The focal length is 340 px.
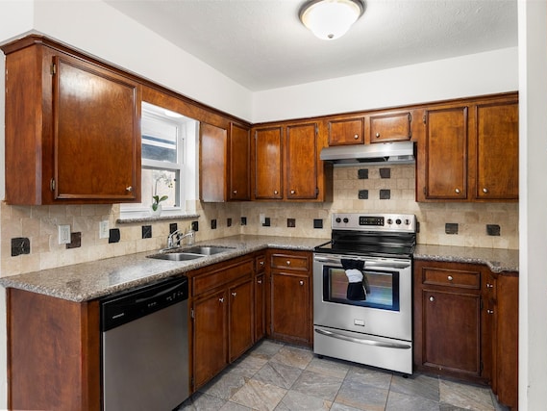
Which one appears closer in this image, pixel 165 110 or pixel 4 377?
pixel 4 377

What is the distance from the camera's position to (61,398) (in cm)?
160

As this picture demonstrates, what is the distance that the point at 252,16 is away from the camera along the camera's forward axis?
2.25 meters

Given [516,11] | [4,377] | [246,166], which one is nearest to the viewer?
[4,377]

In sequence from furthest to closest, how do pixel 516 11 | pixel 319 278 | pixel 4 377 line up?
pixel 319 278 → pixel 516 11 → pixel 4 377

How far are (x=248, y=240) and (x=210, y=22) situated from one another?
6.42 feet

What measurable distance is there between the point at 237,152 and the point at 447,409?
262 cm

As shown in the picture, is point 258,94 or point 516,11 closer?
point 516,11

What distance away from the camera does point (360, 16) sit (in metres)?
2.27

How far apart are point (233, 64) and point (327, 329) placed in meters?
2.42

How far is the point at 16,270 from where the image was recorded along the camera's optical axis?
186cm

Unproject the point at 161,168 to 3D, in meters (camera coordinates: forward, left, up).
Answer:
(3.00, 0.98, 0.32)

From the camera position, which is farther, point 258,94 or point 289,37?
point 258,94

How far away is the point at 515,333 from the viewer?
85.3 inches

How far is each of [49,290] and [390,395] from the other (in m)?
2.22

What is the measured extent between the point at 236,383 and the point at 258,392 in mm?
195

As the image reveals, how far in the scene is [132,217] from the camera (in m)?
2.69

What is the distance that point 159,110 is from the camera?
2777 mm

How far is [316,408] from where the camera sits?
7.30ft

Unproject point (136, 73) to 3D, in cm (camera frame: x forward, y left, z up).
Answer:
(223, 90, 87)

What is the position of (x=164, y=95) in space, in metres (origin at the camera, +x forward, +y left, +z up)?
(2.51, 0.80, 0.81)

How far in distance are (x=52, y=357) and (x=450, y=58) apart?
3501 millimetres

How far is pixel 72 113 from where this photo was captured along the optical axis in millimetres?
1825
